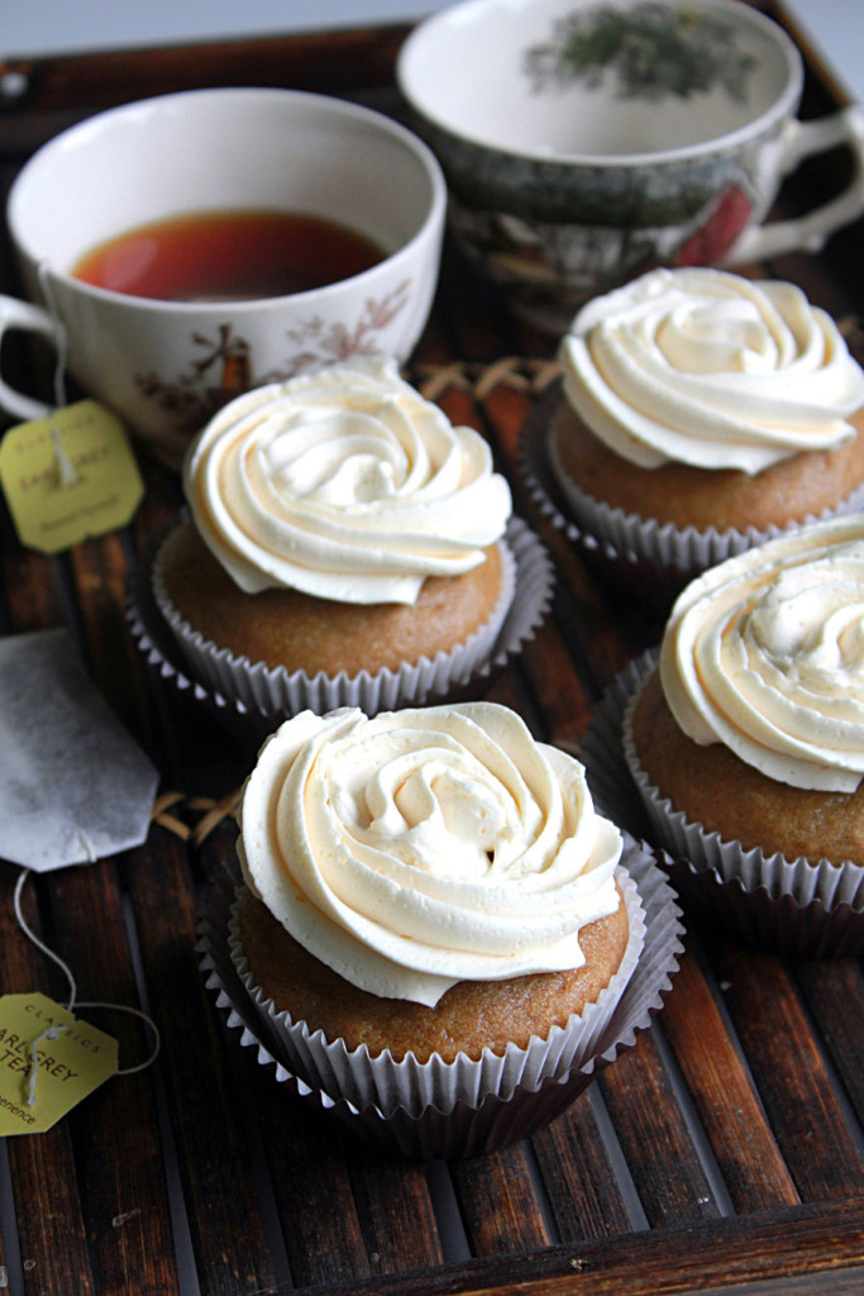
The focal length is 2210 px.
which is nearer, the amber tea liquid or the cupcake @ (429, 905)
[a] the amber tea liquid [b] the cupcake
b
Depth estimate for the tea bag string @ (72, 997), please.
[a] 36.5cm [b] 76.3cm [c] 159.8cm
a
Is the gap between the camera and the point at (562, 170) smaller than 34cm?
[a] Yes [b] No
b
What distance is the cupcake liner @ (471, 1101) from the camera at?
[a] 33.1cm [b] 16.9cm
a
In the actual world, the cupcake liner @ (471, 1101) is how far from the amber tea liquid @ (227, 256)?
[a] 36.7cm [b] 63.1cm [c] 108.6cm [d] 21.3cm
d
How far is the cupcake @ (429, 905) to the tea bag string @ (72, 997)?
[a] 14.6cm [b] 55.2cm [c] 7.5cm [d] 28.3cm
c
